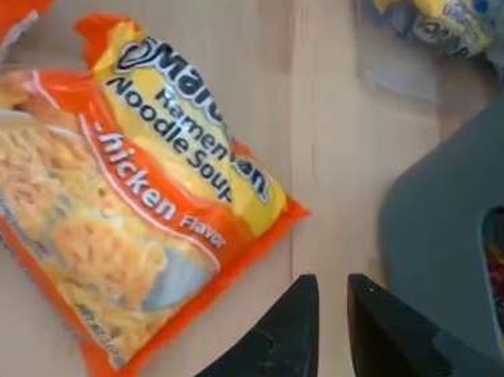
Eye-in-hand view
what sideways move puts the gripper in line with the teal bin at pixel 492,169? The TCP must translate sideways to align with the teal bin at pixel 492,169, by 6.8 cm to the right.
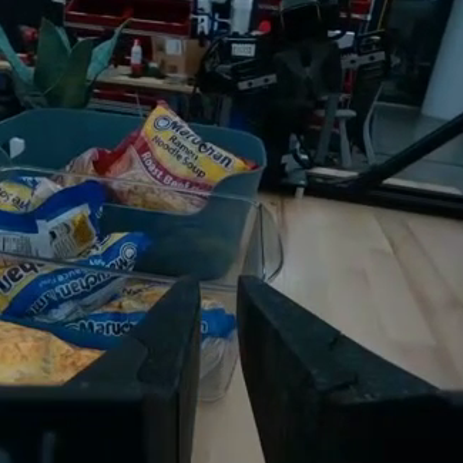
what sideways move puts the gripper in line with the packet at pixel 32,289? The TCP must translate sideways to align with the packet at pixel 32,289, by 10.9 cm to the left.
